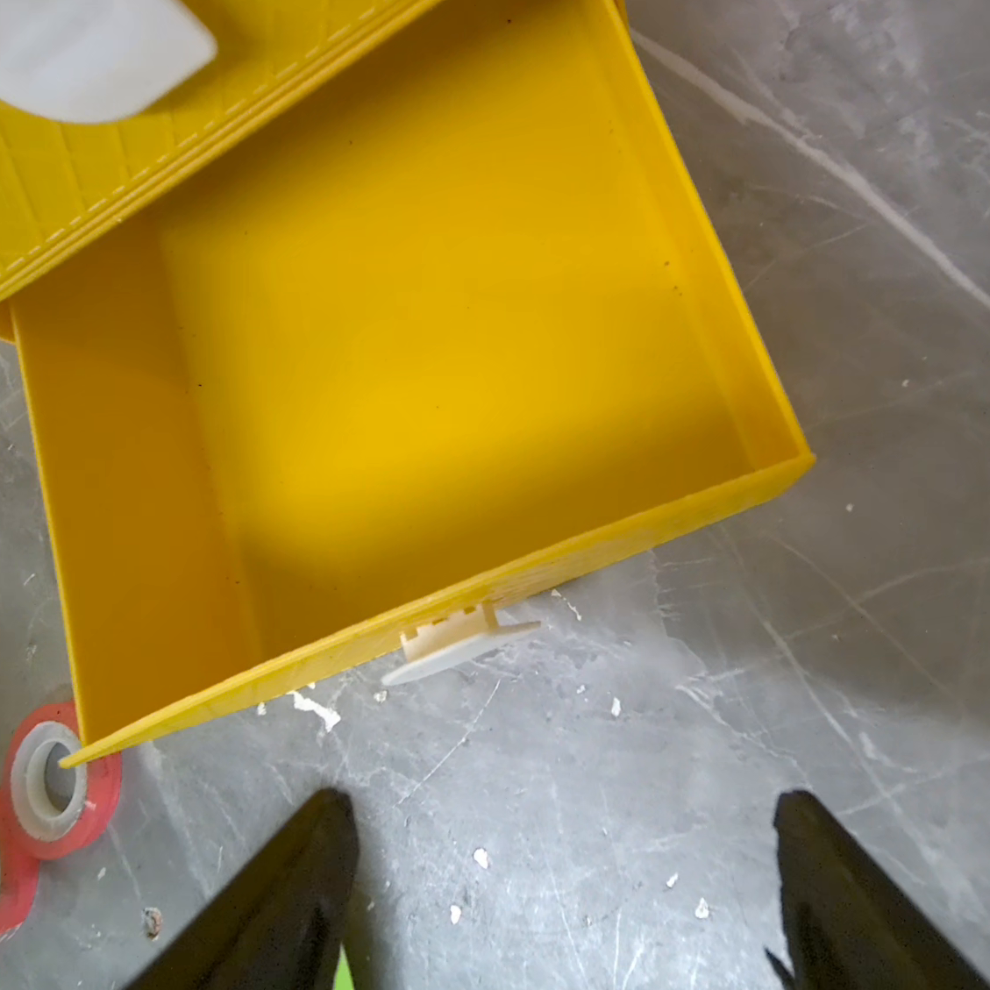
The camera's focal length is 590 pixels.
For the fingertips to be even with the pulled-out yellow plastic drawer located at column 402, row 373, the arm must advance 13.2 centimeters.
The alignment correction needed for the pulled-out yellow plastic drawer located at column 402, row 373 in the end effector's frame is 5.1 centimeters to the left and 2.9 centimeters up.
